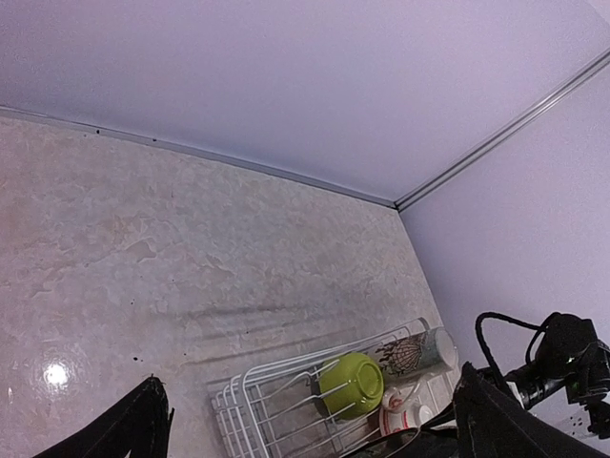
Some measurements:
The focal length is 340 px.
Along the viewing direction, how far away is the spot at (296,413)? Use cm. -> around 43.4 cm
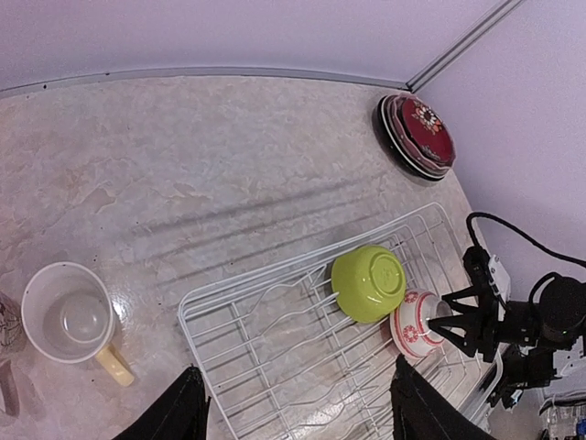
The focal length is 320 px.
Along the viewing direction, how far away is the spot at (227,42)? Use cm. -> around 48.4 cm
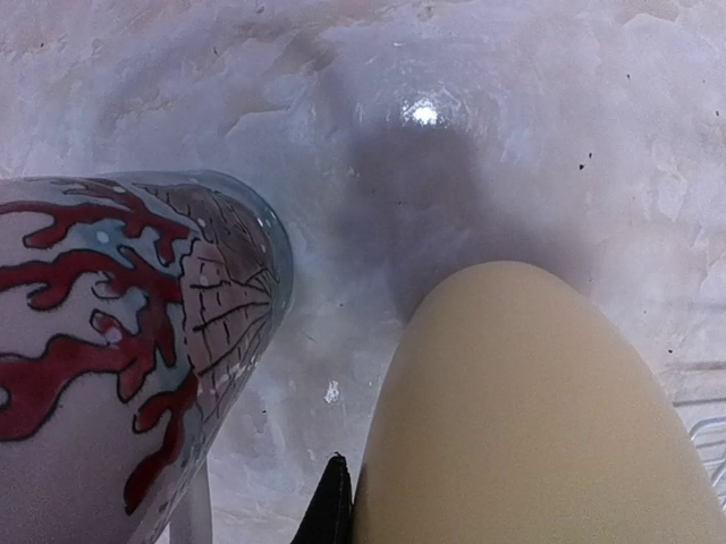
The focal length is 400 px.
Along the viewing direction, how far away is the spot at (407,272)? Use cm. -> around 13.9 cm
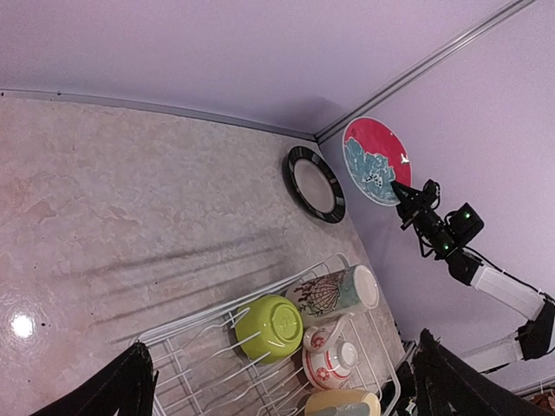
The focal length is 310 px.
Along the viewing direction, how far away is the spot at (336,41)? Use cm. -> around 58.6 cm
